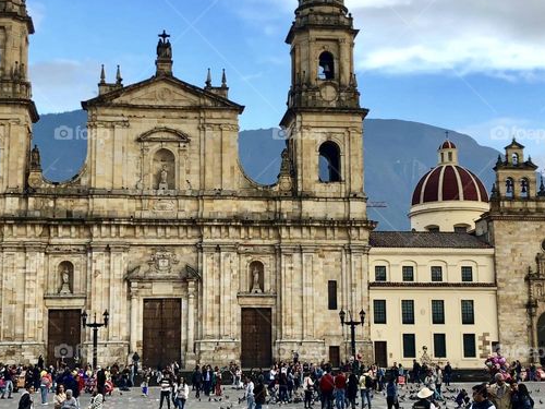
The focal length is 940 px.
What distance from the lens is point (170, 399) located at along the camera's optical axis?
36.3m

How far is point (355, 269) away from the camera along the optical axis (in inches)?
2357

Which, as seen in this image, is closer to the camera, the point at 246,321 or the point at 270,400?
the point at 270,400

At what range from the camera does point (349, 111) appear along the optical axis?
6199 cm

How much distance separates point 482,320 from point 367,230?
34.8ft

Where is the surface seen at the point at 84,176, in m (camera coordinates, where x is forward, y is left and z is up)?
(59.10, 11.84, 1.79)

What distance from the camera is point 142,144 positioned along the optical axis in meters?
59.7

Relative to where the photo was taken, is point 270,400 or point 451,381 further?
point 451,381

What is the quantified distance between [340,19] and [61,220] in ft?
75.1

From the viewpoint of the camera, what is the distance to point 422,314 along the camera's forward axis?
2486 inches

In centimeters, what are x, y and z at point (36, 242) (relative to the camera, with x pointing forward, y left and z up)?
(5754, 1445, -233)

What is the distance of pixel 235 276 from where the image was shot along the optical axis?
59.0 m

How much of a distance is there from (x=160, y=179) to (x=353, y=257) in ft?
43.7

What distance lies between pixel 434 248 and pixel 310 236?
961 cm

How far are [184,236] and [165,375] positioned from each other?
16.2 metres

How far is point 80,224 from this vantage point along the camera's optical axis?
58.0m

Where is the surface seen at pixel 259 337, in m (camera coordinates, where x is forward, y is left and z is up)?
(58.93, 0.79, -8.34)

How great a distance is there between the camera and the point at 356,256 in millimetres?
60103

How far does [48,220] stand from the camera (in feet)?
189

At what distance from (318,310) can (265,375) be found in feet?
40.9

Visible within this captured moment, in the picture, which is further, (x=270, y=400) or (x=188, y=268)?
(x=188, y=268)
